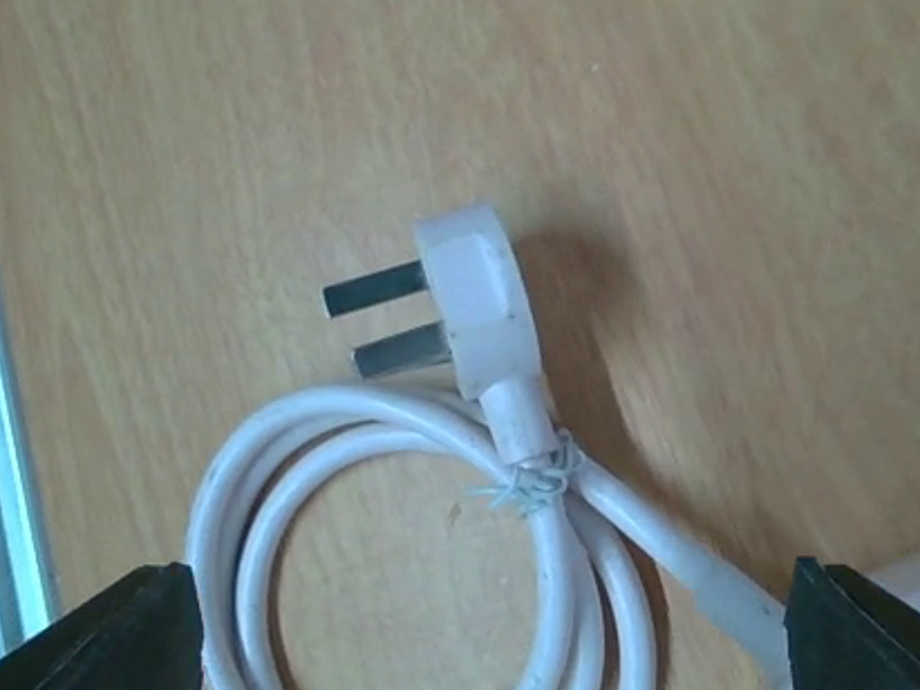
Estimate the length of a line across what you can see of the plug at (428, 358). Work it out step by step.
True span ≈ 3.3 cm
Endpoints: (366, 379), (534, 323)
Span in pixels = √((534 − 366)² + (379 − 323)²) = 177 px
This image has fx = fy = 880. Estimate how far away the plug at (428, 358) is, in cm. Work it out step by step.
Distance = focal length × true span / span in pixels = 880 × 3.3 / 177 = 16.4 cm
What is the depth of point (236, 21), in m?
0.225
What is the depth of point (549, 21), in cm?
19.3
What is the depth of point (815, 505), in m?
0.164
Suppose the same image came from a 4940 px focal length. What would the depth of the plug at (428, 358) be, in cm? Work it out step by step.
Distance = focal length × true span / span in pixels = 4940 × 3.3 / 177 = 92.1 cm
